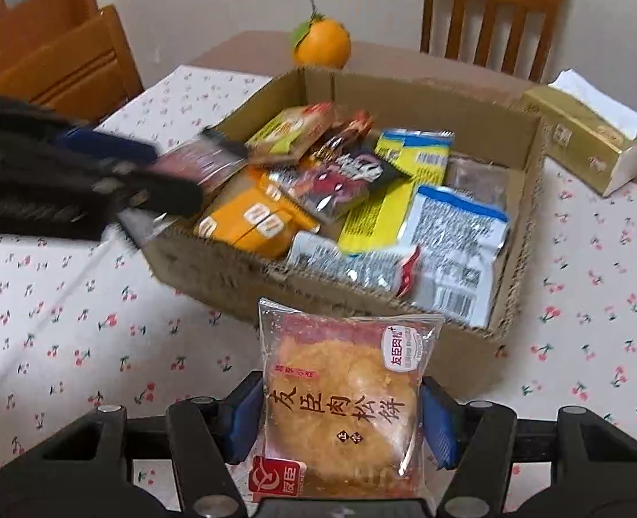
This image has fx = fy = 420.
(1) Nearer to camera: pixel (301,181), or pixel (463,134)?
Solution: Pixel (301,181), it seems.
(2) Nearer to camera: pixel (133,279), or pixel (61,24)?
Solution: Pixel (133,279), it seems.
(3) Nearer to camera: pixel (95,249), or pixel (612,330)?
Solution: Pixel (612,330), it seems.
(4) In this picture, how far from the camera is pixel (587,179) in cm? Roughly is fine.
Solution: I'd estimate 37 cm.
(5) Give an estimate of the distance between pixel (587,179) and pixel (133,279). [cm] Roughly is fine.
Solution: 44 cm
